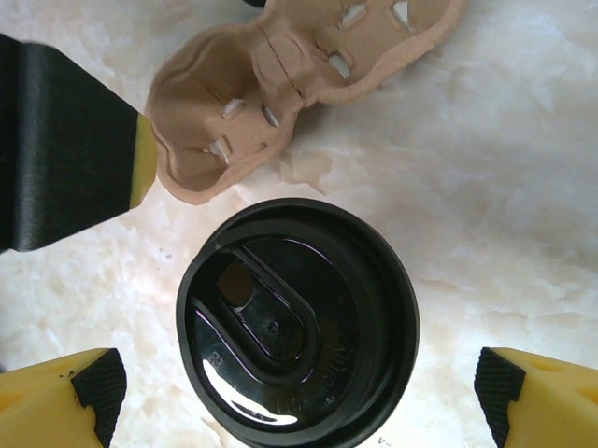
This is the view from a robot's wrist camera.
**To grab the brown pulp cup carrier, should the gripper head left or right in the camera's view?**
left

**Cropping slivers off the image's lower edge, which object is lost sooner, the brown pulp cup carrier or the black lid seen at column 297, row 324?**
the black lid

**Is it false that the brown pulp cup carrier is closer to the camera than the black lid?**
yes

